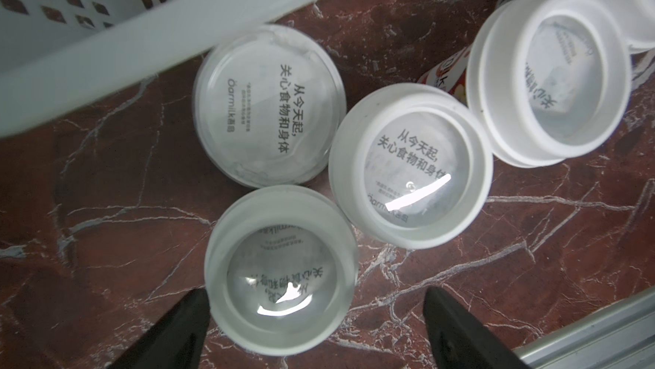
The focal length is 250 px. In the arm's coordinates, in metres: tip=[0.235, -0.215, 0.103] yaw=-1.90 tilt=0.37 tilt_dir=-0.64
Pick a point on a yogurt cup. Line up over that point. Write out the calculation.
Yogurt cup: at (268, 91)
Where the gripper would land: (310, 263)
Offset right in the picture ≈ -0.017 m
Offset up in the picture ≈ 0.075 m
Picture right, in the arm's axes = (cos(yaw), sin(yaw)) = (cos(-1.90), sin(-1.90)) = (-0.323, -0.946)
Picture up, in the arm's axes = (-sin(yaw), cos(yaw)) = (0.946, -0.323)
Move = offset right × picture right + offset up × picture up = -0.017 × (-0.323, -0.946) + 0.075 × (0.946, -0.323) = (0.076, -0.008) m
Goal = tip + move = (0.235, -0.215) + (0.076, -0.008) = (0.311, -0.223) m
Distance to move = √(0.076² + (-0.008)²) = 0.076 m
Lined up already (within 0.02 m)? 0.076 ≥ 0.02, so no
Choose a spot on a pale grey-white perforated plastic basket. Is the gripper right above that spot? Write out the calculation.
Pale grey-white perforated plastic basket: at (62, 37)
Where the gripper would land: (310, 263)
Offset right in the picture ≈ -0.109 m
Offset up in the picture ≈ 0.098 m
Picture right, in the arm's axes = (cos(yaw), sin(yaw)) = (cos(-1.90), sin(-1.90)) = (-0.323, -0.946)
Picture up, in the arm's axes = (-sin(yaw), cos(yaw)) = (0.946, -0.323)
Move = offset right × picture right + offset up × picture up = -0.109 × (-0.323, -0.946) + 0.098 × (0.946, -0.323) = (0.128, 0.071) m
Goal = tip + move = (0.235, -0.215) + (0.128, 0.071) = (0.363, -0.144) m
Distance to move = √(0.128² + 0.071²) = 0.146 m
Lined up (within 0.02 m)? 0.146 ≥ 0.02, so no
